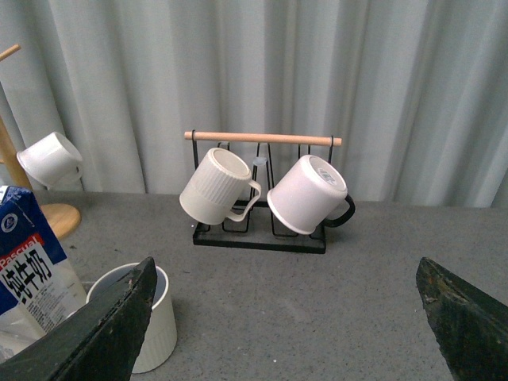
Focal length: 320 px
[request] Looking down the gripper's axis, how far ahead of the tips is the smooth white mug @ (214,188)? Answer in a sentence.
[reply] The remaining forward travel before the fingers are even with the smooth white mug @ (214,188) is 32.6 cm.
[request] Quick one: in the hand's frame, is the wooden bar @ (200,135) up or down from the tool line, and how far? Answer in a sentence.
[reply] In the gripper frame, the vertical correction needed to align with the wooden bar @ (200,135) is 10.5 cm down.
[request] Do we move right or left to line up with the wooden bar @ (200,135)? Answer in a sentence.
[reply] The wooden bar @ (200,135) lies to the gripper's left.
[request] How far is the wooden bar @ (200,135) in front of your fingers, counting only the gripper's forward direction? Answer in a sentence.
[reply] Measured along the approach axis, the fingertips are short of the wooden bar @ (200,135) by 41.7 cm.
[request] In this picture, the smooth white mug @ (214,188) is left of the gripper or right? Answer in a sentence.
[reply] The side of the gripper that the smooth white mug @ (214,188) is on is the left.
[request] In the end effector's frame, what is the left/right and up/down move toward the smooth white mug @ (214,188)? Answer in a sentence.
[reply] To line the gripper up with the smooth white mug @ (214,188) in its own frame, it should move 6.7 cm to the left and 15.3 cm down.
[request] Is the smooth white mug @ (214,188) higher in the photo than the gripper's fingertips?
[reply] Yes.
